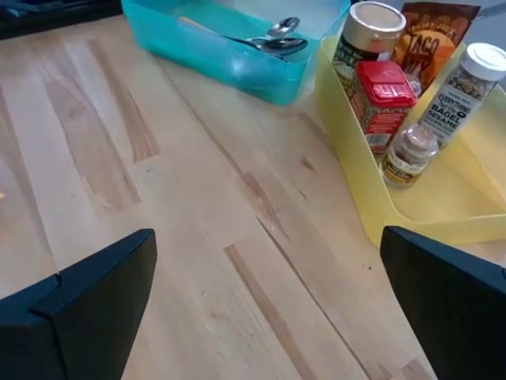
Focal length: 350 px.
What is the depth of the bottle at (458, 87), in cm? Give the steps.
Physical size ≈ 4.3 cm
Opposite edges: (447, 77), (480, 105)
Size in pixels = √((480 − 447)² + (105 − 77)²) = 43 px
Distance from the camera = focal length × physical size / size in pixels = 350 × 4.3 / 43 = 35.0 cm
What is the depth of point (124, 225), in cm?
31.5
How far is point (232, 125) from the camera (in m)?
0.400
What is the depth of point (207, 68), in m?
0.439
